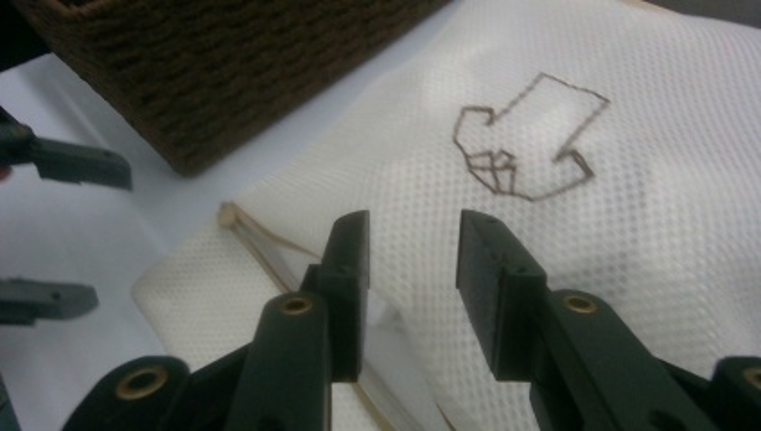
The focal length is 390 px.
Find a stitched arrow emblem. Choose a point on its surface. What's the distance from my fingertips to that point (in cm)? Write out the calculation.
Where the fingertips would meet: pixel (410, 238), depth ≈ 11.2 cm
Stitched arrow emblem: pixel (524, 148), depth ≈ 16.1 cm
Forward = object depth - fingertip depth = 16.1 - 11.2 = 4.9 cm
Right of the fingertips ≈ 5.1 cm
Down from the fingertips ≈ -3.4 cm
Distance = √(forward² + right² + down²) = √(4.9² + 5.1² + (-3.4)²) = 7.8 cm
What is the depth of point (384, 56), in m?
0.346
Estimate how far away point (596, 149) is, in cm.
15.5
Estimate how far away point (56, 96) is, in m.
0.342
